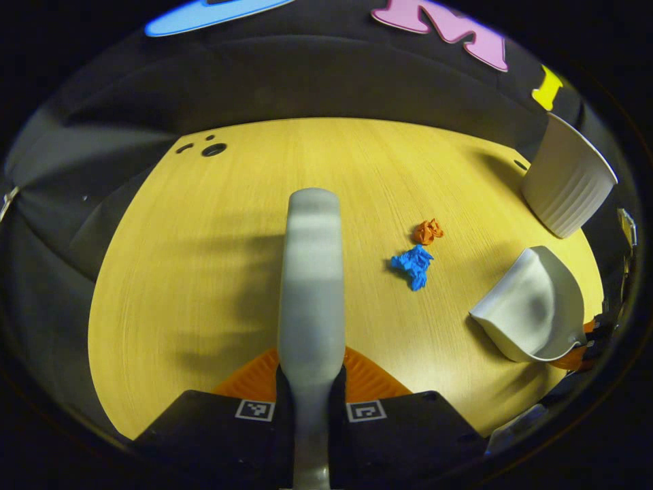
Query: distance camera the pale wooden desktop at x=200, y=286
In centimetres, please.
Result: 20.7 cm.
Query: Looking at this photo, what's the depth of the spot at x=247, y=131? In centimetres, please.
Result: 39.6 cm.
Query: Verify: the spot at x=411, y=132 has smaller depth from the camera than the spot at x=394, y=339. Return a boolean.
Result: False
Query: Let me know whether the spot at x=152, y=239 is farther from the camera than 40 cm. Return a boolean.
Result: False
